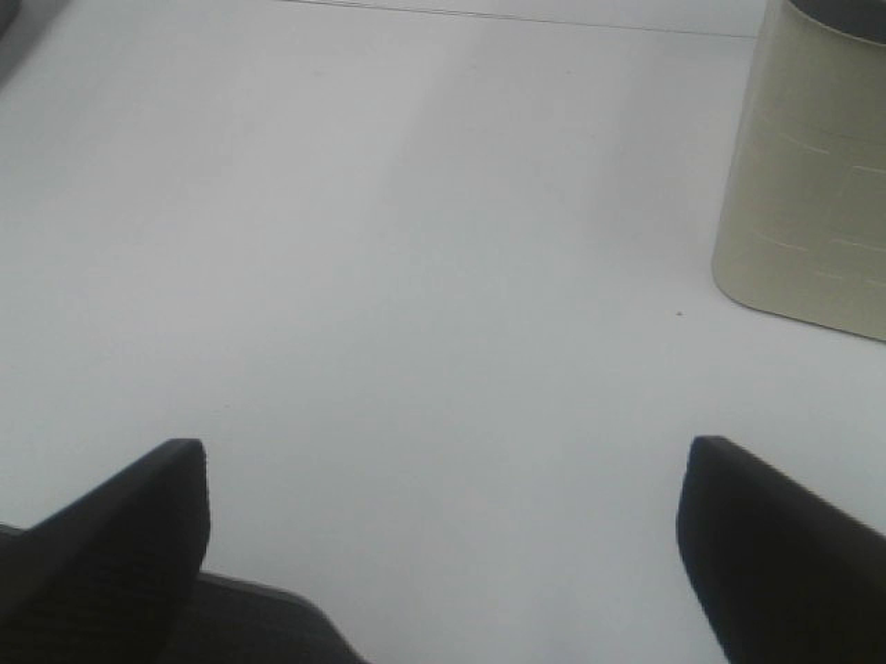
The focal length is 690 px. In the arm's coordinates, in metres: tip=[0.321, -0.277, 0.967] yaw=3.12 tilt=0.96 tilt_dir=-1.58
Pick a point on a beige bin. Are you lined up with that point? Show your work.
Beige bin: pixel (810, 180)
Where the gripper would land, going straight down: below the picture
Offset right in the picture ~ 0.193 m
Offset up in the picture ~ 0.214 m
Picture right, in the arm's axes = (cos(yaw), sin(yaw)) = (cos(3.12), sin(3.12)) = (-1.000, 0.022)
Picture up, in the arm's axes = (-sin(yaw), cos(yaw)) = (-0.022, -1.000)
Move = offset right * picture right + offset up * picture up = 0.193 * (-1.000, 0.022) + 0.214 * (-0.022, -1.000) = (-0.198, -0.210) m
Target = tip + move = (0.321, -0.277) + (-0.198, -0.210) = (0.123, -0.487) m
Distance to move = sqrt((-0.198)**2 + (-0.210)**2) = 0.289 m
Lined up (within 0.02 m)? 0.289 >= 0.02, so no
